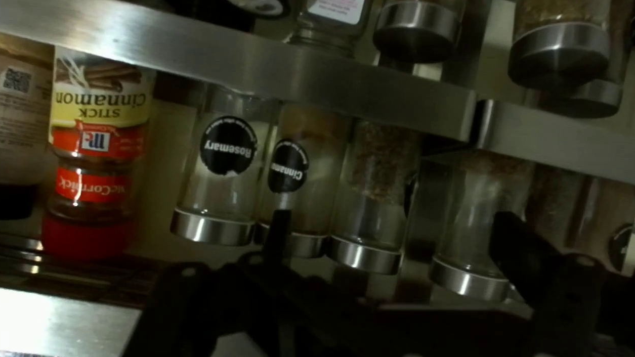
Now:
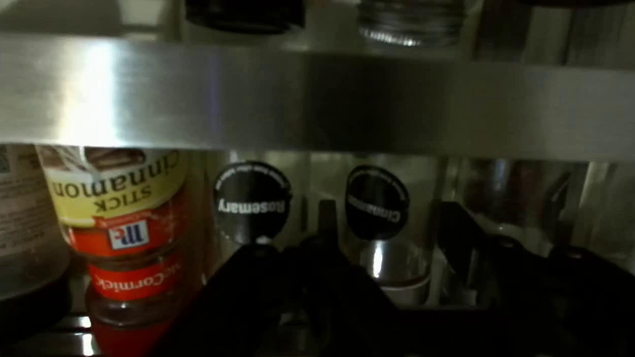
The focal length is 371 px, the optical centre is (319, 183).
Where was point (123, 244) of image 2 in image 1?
[89, 146]
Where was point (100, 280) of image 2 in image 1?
[62, 180]
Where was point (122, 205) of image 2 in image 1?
[97, 116]
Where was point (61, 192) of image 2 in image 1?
[60, 100]
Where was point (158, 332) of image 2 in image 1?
[93, 235]
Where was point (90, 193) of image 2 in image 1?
[79, 102]
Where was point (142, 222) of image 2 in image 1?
[107, 134]
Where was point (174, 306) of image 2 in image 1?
[111, 220]
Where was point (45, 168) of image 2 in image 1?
[55, 83]
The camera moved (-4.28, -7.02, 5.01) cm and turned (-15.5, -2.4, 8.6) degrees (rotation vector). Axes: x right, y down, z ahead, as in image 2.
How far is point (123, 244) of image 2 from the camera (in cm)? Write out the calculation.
In image 1: (89, 146)
Lens distortion: small
Corrected for the turn = (89, 146) rotated by (15.5, 2.4, -8.6) degrees = (88, 78)
Parallax in y = 78 - 244 = -166 px
Pixels from centre = 78 - 183 = -105 px
Depth = (focal length × move down - pixels from centre × move ahead) / parallax = (371 × (-7.02) - (-105) × 5.01) / (-166) = (-2604.42 - (-526.05)) / (-166) = -2078.37 / (-166) = 12.5 cm
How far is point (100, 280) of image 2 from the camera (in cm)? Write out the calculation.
In image 1: (62, 180)
Lens distortion: small
Corrected for the turn = (62, 180) rotated by (15.5, 2.4, -8.6) degrees = (73, 117)
Parallax in y = 117 - 280 = -163 px
Pixels from centre = 117 - 183 = -66 px
Depth = (focal length × move down - pixels from centre × move ahead) / parallax = (371 × (-7.02) - (-66) × 5.01) / (-163) = (-2604.42 - (-330.66)) / (-163) = -2273.76 / (-163) = 13.9 cm
